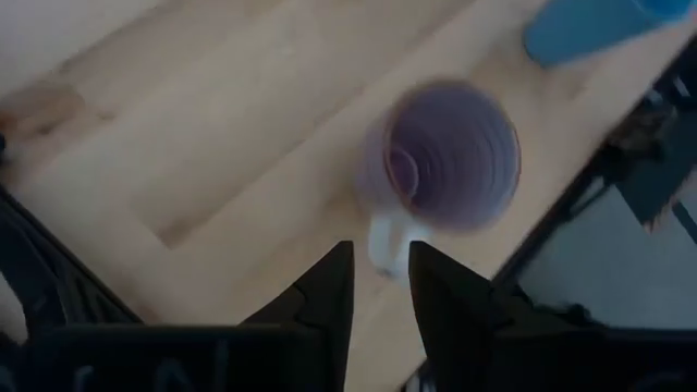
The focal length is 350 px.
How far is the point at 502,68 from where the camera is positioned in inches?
13.50

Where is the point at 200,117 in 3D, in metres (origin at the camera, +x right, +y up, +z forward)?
(-0.111, 0.061, 0.259)

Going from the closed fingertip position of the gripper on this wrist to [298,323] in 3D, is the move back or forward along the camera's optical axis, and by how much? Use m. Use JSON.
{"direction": "back", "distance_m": 0.051}

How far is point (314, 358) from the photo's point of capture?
0.049 metres

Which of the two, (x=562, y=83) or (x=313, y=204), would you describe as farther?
(x=562, y=83)

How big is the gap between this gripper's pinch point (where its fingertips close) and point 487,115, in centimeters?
14.2

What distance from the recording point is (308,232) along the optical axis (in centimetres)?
27.9

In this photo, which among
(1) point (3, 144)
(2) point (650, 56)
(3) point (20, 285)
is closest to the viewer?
(3) point (20, 285)

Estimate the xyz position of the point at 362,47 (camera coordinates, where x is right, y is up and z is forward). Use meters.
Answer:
(0.009, 0.131, 0.301)

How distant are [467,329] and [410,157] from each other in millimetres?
231

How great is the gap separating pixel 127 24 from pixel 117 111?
0.207ft

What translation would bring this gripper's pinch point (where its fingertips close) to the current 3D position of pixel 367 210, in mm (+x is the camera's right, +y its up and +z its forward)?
(3, 10, 184)

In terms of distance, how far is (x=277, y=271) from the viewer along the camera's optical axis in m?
0.270

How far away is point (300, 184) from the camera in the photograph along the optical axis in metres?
0.279

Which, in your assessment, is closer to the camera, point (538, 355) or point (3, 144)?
point (538, 355)

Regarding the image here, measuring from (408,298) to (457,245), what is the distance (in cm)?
6.6

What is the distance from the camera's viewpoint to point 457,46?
1.079 ft

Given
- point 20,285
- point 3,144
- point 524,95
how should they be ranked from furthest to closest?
point 524,95 → point 3,144 → point 20,285

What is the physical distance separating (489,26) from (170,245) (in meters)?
0.344

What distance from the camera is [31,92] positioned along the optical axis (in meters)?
0.227

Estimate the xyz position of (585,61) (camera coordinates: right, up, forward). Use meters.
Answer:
(0.253, 0.150, 0.377)

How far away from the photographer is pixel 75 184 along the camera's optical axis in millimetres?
233

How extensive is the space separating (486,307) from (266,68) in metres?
0.260

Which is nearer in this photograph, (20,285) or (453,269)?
(453,269)

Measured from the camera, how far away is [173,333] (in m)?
0.034

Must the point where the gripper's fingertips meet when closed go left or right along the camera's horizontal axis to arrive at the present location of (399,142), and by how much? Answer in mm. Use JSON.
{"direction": "right", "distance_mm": 28}

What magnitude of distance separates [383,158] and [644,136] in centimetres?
31.1
